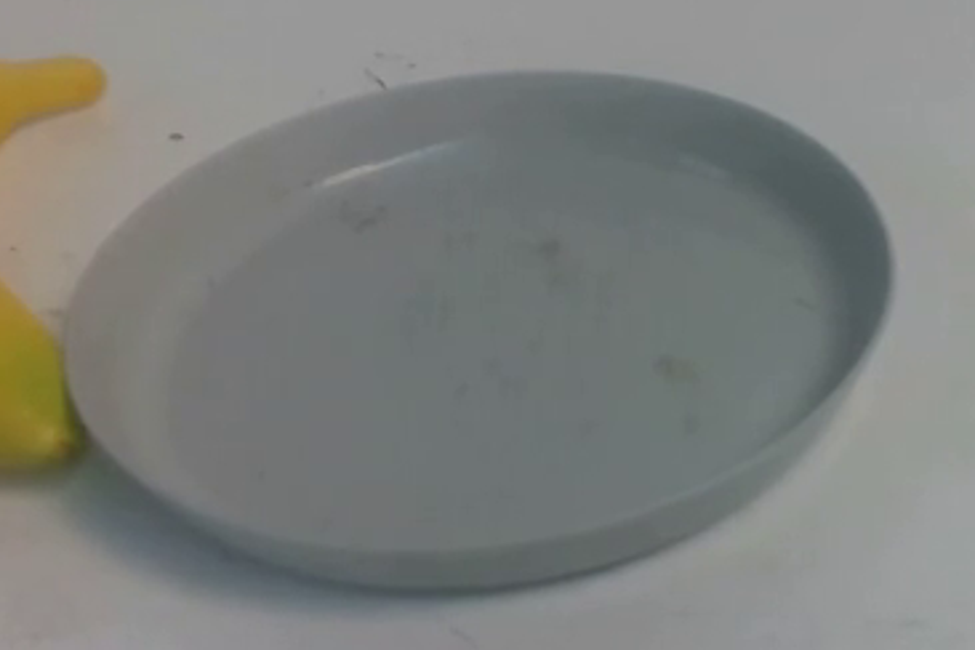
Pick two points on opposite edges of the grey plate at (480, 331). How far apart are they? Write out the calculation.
True span ≈ 19.3 cm
Opposite edges: (73, 394), (893, 271)
Span in the image = √((893 - 73)² + (394 - 271)²) = 829 px
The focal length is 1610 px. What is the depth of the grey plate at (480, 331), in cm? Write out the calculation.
Depth = focal length × true span / span in the image = 1610 × 19.3 / 829 = 37.5 cm
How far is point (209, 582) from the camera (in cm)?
33.9
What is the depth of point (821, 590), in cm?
33.1
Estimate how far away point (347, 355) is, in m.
0.39
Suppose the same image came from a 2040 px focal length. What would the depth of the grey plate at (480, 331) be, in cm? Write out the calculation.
Depth = focal length × true span / span in the image = 2040 × 19.3 / 829 = 47.5 cm
